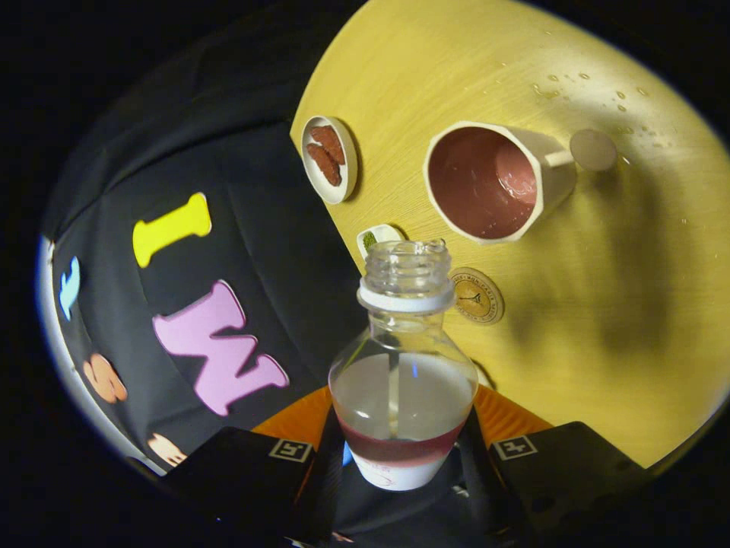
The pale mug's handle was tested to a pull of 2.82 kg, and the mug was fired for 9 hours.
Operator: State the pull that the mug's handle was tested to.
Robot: The mug's handle was tested to a pull of 2.82 kg.
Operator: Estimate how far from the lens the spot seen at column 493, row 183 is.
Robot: 18.6 centimetres
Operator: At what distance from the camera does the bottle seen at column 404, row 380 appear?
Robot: 7.9 centimetres
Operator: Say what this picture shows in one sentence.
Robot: A gripper holds an open clear plastic bottle with some reddish liquid in it, near a table with a mug and small dishes.
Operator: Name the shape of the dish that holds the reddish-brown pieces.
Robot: Oval
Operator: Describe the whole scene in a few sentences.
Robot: A wide-angle view looks down on a yellowish wooden table holding a pale mug with a pinkish inside, small white dishes and a round wooden disc. In the foreground, a black and orange gripper holds an open clear bottle with some reddish liquid in it. To the left, colorful letter shapes, including a yellow I and a pink one like an M or W, lie on black fabric.
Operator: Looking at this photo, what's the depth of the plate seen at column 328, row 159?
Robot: 42.5 centimetres
